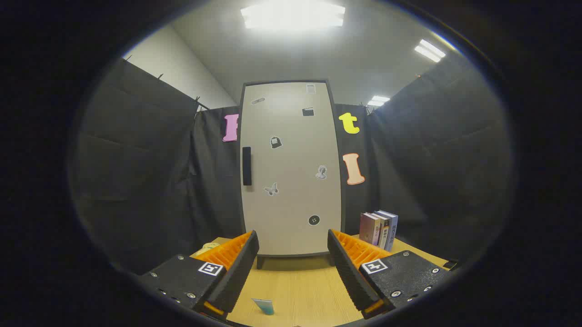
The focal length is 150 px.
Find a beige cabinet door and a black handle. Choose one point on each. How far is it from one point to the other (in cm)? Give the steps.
Beige cabinet door: pixel (291, 181), depth ≈ 48.5 cm
Black handle: pixel (246, 165), depth ≈ 47.7 cm
Offset across the image ≈ 16.0 cm
Depth offset = 48.5 - 47.7 = 0.8 cm
Distance = √(offset across the image² + depth offset²) = √(16.0² + 0.8²) = 16.0 cm
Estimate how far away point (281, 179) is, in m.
0.486
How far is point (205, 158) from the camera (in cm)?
113.5
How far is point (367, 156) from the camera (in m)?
1.308
